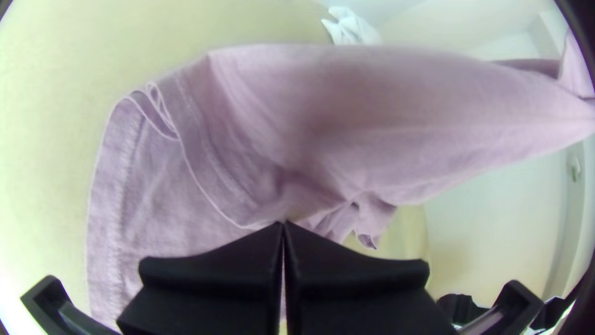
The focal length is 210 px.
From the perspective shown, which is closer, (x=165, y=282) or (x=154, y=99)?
(x=165, y=282)

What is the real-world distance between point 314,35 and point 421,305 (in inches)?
13.98

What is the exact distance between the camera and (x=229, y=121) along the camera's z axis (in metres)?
0.16

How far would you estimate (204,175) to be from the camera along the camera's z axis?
140mm

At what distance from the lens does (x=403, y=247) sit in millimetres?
334

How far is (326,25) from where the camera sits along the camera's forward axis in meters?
0.32

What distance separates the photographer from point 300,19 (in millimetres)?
278

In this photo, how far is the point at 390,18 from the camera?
0.61 metres

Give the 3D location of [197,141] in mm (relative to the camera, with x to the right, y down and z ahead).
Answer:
(-60, -21, 142)

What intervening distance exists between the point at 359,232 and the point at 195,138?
19.5 centimetres

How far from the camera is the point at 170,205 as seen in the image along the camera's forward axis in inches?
4.82

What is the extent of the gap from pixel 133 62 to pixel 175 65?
3.5cm

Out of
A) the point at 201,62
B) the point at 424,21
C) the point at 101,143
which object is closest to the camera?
the point at 101,143

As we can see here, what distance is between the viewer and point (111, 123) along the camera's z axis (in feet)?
0.34

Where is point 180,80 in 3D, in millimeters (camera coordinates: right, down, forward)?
(-75, -67, 134)

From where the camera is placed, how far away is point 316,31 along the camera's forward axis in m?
0.30

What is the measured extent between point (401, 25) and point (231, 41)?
902mm

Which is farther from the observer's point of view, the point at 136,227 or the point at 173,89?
the point at 173,89

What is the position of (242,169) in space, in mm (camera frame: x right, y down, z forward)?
(-30, -2, 155)

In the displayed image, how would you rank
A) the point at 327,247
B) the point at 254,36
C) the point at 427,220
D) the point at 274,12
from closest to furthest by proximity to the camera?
1. the point at 327,247
2. the point at 254,36
3. the point at 274,12
4. the point at 427,220

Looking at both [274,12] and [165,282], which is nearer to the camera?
[165,282]

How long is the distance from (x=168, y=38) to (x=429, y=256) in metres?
0.71

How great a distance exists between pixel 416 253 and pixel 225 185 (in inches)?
17.57
